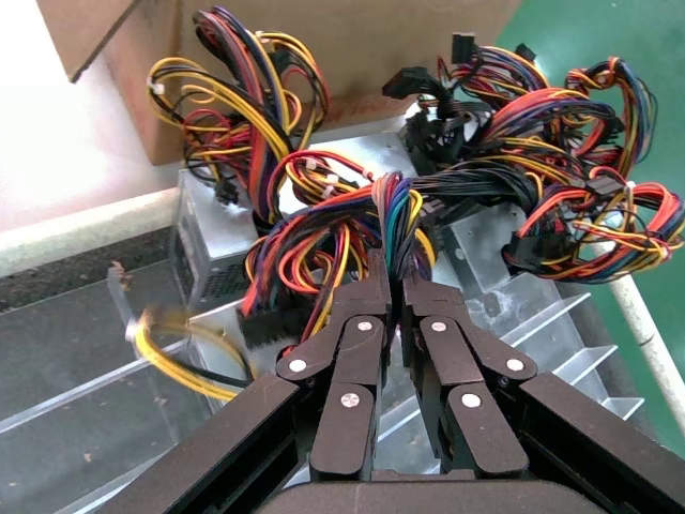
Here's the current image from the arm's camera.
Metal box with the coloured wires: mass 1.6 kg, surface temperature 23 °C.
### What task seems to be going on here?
Picking up bundled cables

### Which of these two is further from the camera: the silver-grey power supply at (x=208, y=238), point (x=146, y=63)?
The more distant is point (x=146, y=63).

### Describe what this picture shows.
A black two-jaw gripper reaches toward bundles of multicoloured wires and grey metal boxes, with a clear plastic container below and a green surface to the right.

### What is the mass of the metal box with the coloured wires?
Its mass is given as 1.6 kg.

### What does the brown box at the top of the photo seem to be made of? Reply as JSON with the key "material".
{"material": "cardboard"}

